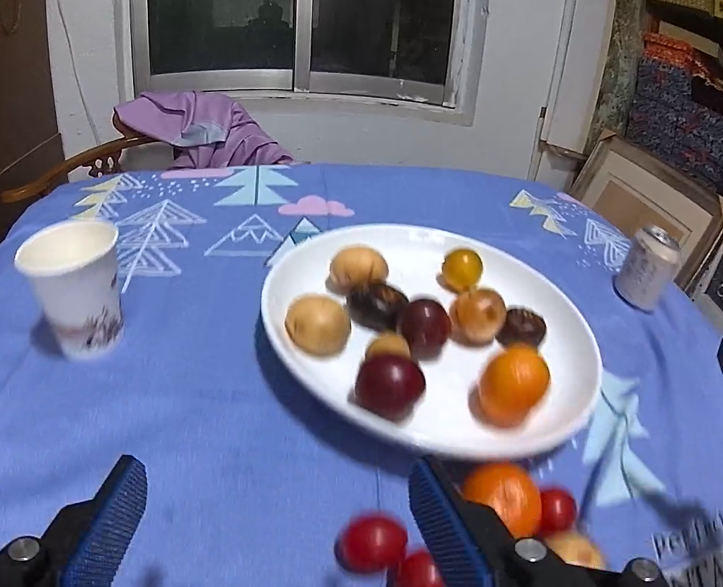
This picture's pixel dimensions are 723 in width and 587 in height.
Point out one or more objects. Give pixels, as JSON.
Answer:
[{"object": "white round plate", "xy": [551, 430]}]

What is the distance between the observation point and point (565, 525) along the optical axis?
0.632ft

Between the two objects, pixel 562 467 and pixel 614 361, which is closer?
pixel 562 467

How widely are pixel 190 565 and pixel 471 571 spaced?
15.6 centimetres

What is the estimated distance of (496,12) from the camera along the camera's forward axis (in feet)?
3.963

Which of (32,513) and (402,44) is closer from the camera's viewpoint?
(32,513)

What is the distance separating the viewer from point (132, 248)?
391 millimetres

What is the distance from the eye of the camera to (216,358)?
0.282 m

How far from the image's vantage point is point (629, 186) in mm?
1275

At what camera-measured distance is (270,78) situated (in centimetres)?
132.9

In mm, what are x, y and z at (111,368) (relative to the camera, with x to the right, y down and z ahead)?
(-168, 48, 257)

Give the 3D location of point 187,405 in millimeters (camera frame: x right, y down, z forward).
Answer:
(-106, 68, 244)

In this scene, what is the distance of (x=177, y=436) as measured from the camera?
22.4 cm

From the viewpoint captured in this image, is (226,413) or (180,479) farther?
(226,413)

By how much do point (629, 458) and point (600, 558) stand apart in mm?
127

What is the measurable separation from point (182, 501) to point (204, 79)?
1437 millimetres

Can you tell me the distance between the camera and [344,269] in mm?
333

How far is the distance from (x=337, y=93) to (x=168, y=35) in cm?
61.1
